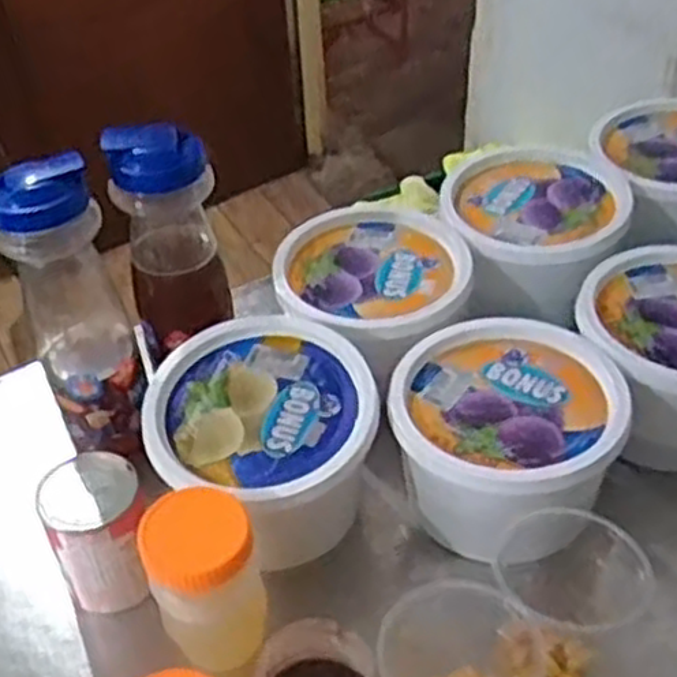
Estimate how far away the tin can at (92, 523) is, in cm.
69.1
